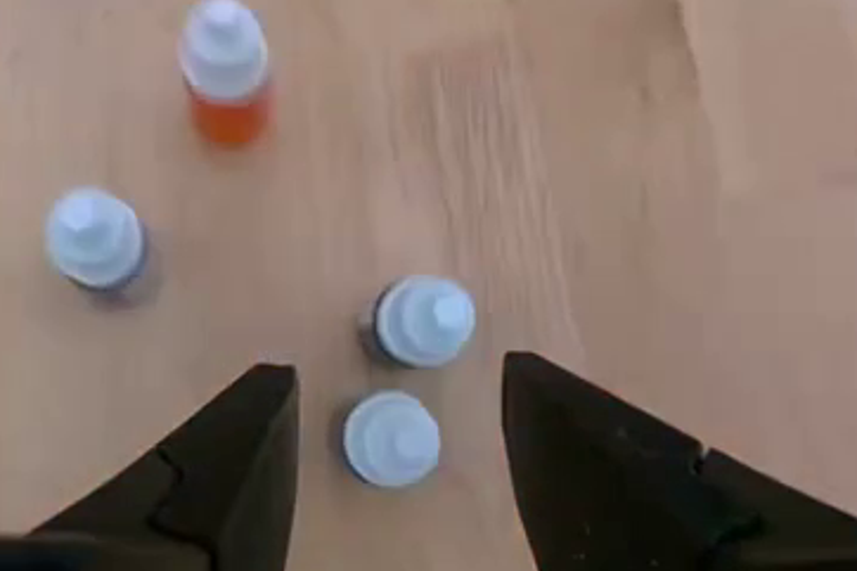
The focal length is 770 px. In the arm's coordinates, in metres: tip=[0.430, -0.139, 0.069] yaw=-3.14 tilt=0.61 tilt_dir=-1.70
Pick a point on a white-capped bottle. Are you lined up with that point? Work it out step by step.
White-capped bottle: at (391, 439)
Going straight down, the gripper lands at: (366, 394)
Offset right in the picture ≈ 0.004 m
Offset up in the picture ≈ -0.008 m
Picture right, in the arm's axes = (cos(yaw), sin(yaw)) = (cos(-3.14), sin(-3.14)) = (-1.000, -0.002)
Picture up, in the arm's axes = (-sin(yaw), cos(yaw)) = (0.002, -1.000)
Move = offset right × picture right + offset up × picture up = 0.004 × (-1.000, -0.002) + (-0.008) × (0.002, -1.000) = (-0.004, 0.008) m
New position = tip + move = (0.430, -0.139) + (-0.004, 0.008) = (0.426, -0.131) m
Length of the move = √((-0.004)² + 0.008²) = 0.009 m
Lined up (within 0.02 m)? 0.009 < 0.02, so yes
